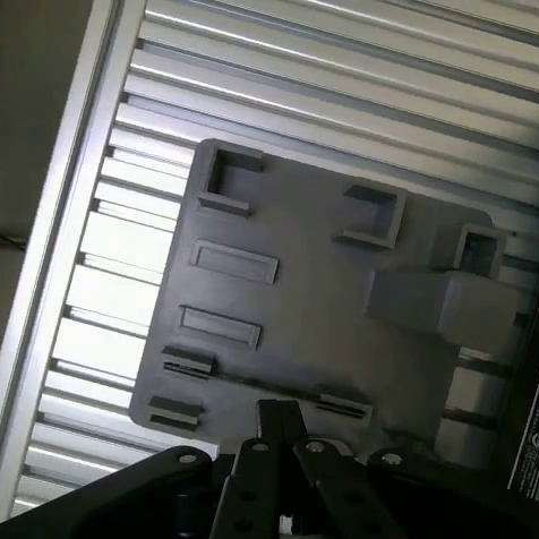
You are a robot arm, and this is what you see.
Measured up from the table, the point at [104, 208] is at 0.0 inches.
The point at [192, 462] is 8.8 inches above the table.
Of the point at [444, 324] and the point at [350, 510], the point at [350, 510] is higher.
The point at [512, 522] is 9.5 inches above the table.
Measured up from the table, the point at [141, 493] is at 9.2 inches.
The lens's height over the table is 12.6 inches.
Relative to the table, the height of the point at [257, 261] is 0.7 inches.
